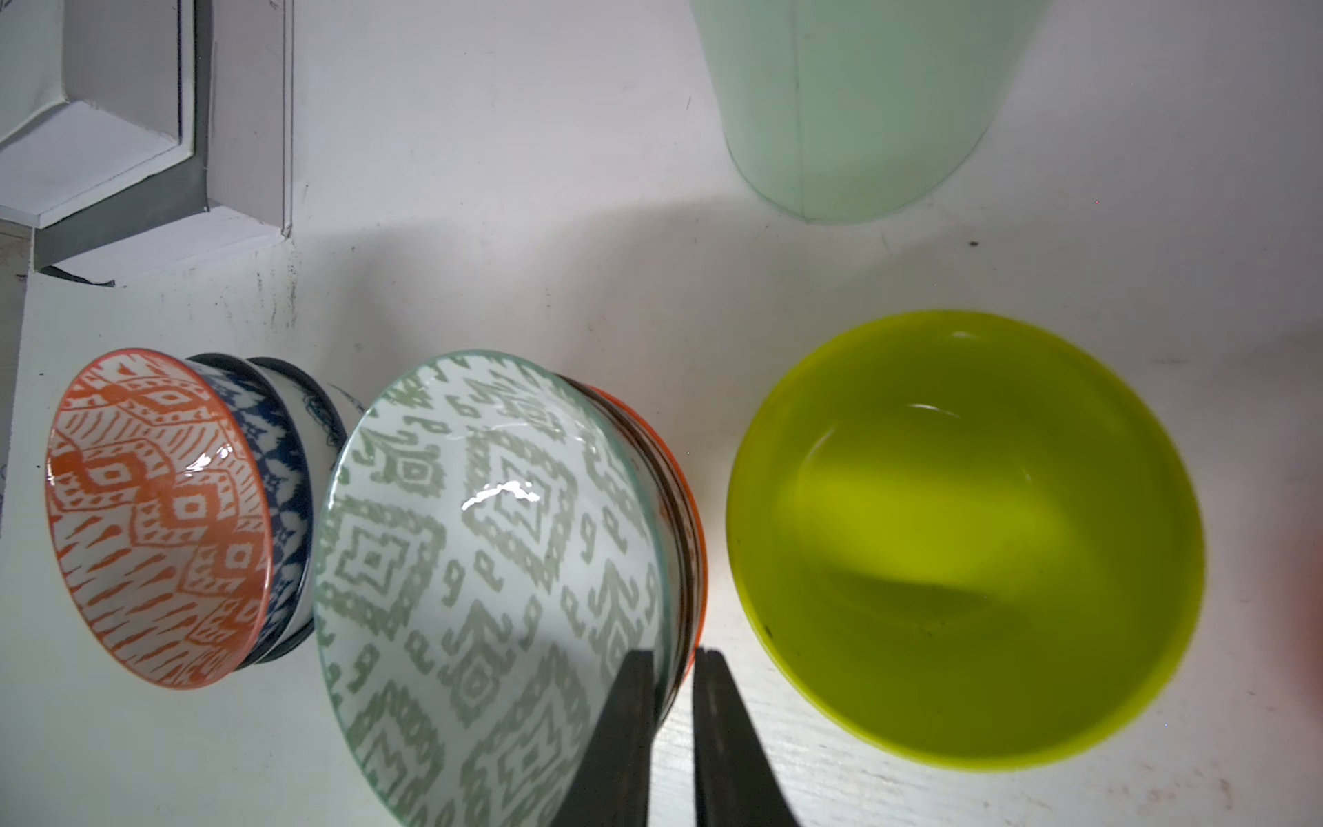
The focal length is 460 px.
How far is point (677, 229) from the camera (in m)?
0.206
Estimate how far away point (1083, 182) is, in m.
0.163
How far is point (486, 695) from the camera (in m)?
0.143
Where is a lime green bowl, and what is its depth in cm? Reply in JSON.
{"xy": [967, 538], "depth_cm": 15.7}
